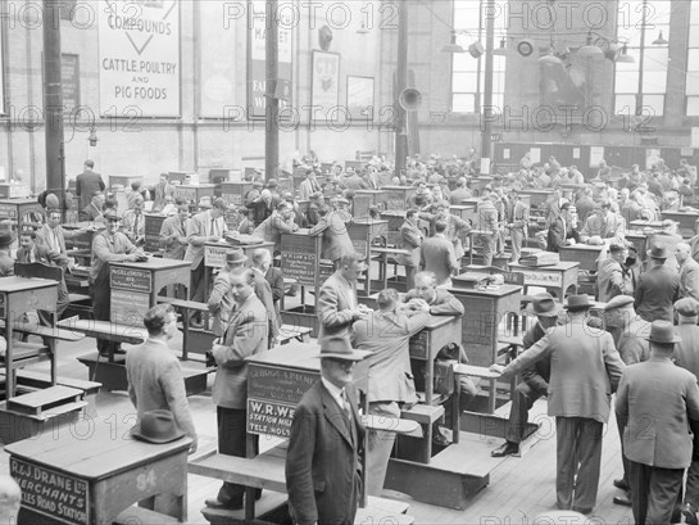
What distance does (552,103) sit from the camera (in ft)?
128

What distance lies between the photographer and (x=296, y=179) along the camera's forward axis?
28.7 m

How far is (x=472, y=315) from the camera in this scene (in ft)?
32.7

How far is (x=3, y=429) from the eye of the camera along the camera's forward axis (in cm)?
944

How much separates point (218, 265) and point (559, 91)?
92.3 ft

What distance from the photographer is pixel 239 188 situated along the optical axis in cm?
2258

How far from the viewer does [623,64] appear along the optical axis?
125 feet

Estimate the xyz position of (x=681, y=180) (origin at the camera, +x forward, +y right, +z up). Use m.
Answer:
(27.35, 9.08, 2.24)

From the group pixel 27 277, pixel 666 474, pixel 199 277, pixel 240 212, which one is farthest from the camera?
pixel 240 212

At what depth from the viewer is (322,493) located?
5457mm

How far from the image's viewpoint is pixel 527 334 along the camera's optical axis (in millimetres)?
8923

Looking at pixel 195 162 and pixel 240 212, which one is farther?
pixel 195 162

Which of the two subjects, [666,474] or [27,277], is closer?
[666,474]

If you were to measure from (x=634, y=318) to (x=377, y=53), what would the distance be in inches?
1322

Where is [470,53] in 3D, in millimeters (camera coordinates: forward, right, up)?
(38472, 4636, 8039)

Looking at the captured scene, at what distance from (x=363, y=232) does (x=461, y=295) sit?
6.13 metres

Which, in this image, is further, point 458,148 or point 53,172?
point 458,148

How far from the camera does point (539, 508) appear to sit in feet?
26.6

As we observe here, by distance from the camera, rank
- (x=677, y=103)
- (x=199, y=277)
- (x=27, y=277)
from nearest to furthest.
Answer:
(x=27, y=277), (x=199, y=277), (x=677, y=103)

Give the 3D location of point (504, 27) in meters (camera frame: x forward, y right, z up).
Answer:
(38.94, 6.04, 9.14)

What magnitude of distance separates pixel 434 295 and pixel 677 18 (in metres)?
31.3

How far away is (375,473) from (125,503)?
280cm

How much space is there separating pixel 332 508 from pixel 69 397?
15.8 ft
